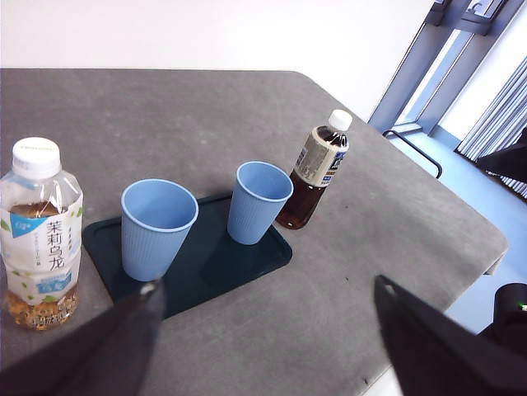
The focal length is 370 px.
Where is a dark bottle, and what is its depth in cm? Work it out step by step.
Position in the image: (317, 169)
Edges: (297, 160), (333, 178)
Span in pixels = sqrt((333 - 297)**2 + (178 - 160)**2) = 40 px
Real span ~ 6.3 cm
Depth = focal length * real span / span in pixels = 370 * 6.3 / 40 = 58.3 cm
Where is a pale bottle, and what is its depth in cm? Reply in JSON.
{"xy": [40, 235], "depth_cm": 30.3}
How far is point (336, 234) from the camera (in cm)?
67.6
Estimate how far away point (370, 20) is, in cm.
131.3
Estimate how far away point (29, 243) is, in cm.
30.5
